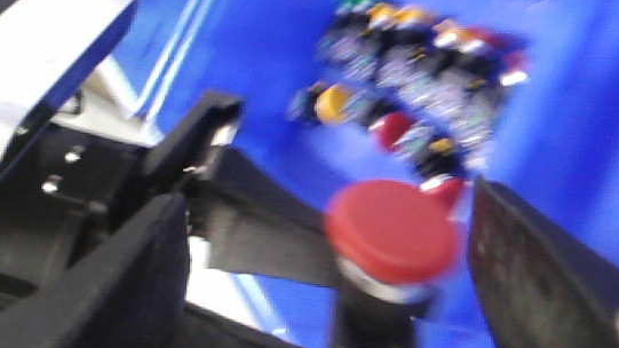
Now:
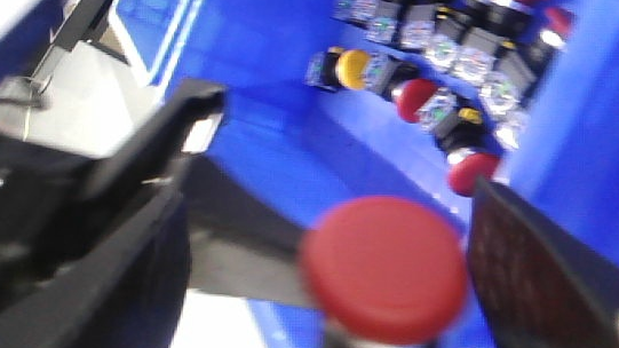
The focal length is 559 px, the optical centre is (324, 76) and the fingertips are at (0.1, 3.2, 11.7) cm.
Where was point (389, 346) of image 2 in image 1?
[394, 288]
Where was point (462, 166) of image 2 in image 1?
[439, 190]
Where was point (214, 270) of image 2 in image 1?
[241, 246]
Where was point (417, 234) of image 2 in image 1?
[416, 207]
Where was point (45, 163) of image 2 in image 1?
[111, 144]
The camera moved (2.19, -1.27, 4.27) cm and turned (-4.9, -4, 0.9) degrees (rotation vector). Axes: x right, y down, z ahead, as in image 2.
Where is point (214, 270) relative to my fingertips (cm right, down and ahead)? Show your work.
Match in image 1: (241, 246)
Lens distortion: small
Without the rotation = (241, 246) rotated by (4.9, 4, -0.9) degrees = (284, 195)
Shift in y = 195 - 270 = -75 px
Pixels from centre = 195 - 76 = 119 px
Depth = (focal length * move down - pixels from centre * move ahead) / shift = (559 * (-1.27) - 119 * 4.27) / (-75) = (-709.93 - 508.13) / (-75) = -1218.06 / (-75) = 16.2 cm
Right of the camera = (x - centre x) * depth / focal length = (214 - 324) * 16.2 / 559 = -3.2 cm
Down from the camera = (y - centre y) * depth / focal length = (270 - 76) * 16.2 / 559 = 5.6 cm
Offset = (right, down, depth) - fingertips = (-3.2, 5.6, 16.2) - (0.1, 3.2, 11.7) = (-3.3, 2.4, 4.5) cm
Between the fingers? no
